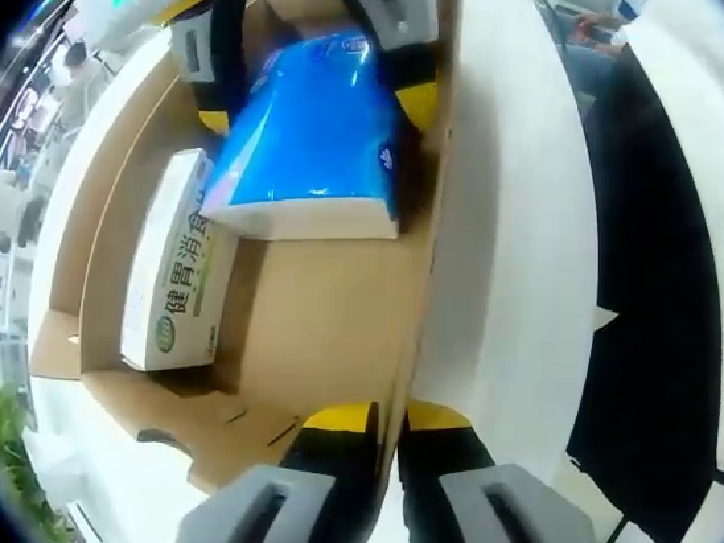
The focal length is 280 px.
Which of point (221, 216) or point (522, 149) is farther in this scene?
point (522, 149)

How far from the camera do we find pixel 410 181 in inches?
6.18

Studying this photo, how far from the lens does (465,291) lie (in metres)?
0.145

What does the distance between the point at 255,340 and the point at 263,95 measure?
0.143m

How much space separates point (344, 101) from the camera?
11.4 centimetres

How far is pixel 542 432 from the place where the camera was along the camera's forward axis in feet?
0.385

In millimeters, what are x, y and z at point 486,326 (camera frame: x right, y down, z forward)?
(67, 30, 139)

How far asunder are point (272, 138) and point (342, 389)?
13.2cm

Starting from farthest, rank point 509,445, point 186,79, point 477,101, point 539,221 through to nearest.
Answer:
point 477,101
point 539,221
point 509,445
point 186,79

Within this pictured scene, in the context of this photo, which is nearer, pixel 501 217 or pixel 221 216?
pixel 221 216

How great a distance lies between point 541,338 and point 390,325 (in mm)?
87

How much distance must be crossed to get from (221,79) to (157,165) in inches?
2.26

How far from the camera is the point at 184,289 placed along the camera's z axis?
0.127 metres

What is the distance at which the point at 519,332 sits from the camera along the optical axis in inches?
5.27

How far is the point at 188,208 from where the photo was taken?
0.120m

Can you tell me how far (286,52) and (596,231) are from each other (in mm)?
232

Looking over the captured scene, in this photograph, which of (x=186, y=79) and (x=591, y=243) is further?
(x=591, y=243)

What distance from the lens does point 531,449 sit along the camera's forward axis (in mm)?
116

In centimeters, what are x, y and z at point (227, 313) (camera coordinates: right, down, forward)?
(-8.7, 2.7, 16.5)

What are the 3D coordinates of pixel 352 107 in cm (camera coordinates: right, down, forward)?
(-0.6, -7.5, 11.2)

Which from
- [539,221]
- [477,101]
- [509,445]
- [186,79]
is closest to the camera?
[186,79]

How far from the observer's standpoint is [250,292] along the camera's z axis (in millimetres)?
164

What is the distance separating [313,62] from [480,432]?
0.744ft
